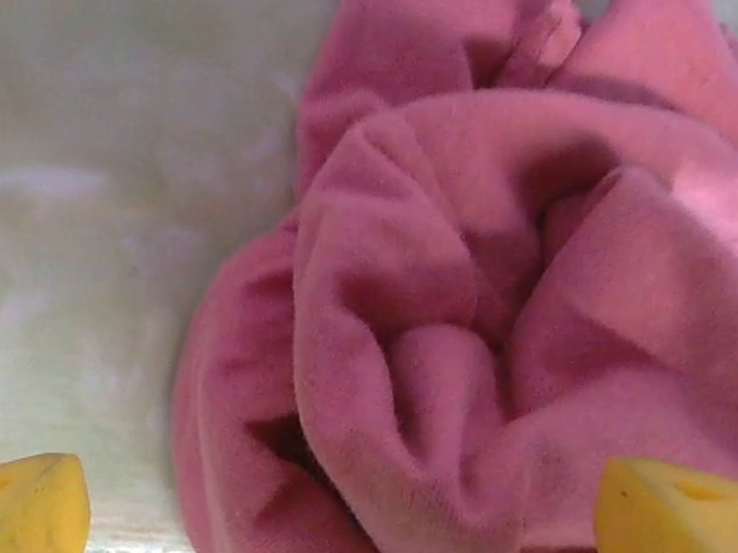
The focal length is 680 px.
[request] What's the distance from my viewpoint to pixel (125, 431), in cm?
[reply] Estimated at 15.5 centimetres.
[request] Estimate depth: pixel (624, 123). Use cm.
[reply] Roughly 15.8 centimetres from the viewpoint.
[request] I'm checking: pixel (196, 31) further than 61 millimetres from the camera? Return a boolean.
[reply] true
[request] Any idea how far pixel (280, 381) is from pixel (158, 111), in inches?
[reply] Looks like 2.7 inches.
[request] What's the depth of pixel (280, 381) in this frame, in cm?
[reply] That's 12.6 centimetres.
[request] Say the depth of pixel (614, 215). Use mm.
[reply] Around 137 millimetres.
